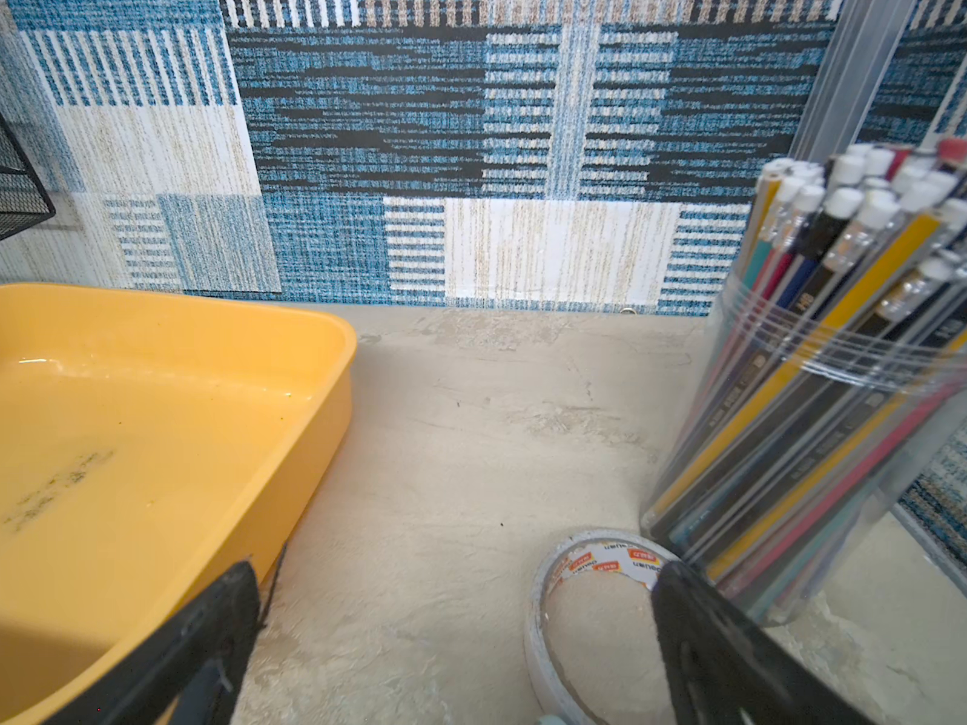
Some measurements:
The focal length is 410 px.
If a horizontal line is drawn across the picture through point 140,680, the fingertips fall above it.
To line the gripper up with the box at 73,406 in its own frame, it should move 0.311 meters left and 0.091 meters down.
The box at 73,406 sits 0.386 meters from the gripper's fingertips.
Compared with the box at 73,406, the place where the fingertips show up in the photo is lower.
